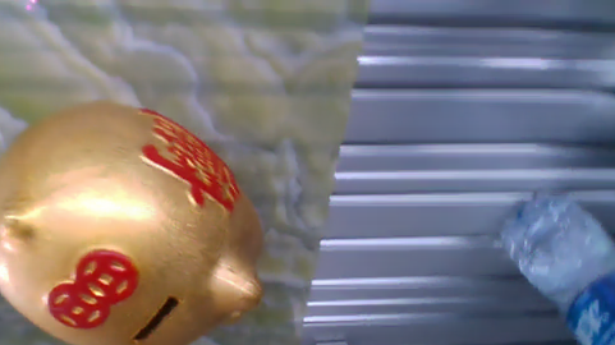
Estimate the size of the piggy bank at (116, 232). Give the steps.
True size ≈ 13.6 cm
Edges: (32, 127), (200, 336)
Size in pixels = √((200 - 32)² + (336 - 127)²) = 268 px
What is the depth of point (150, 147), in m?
0.273
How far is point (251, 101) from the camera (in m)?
0.353
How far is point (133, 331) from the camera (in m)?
0.285
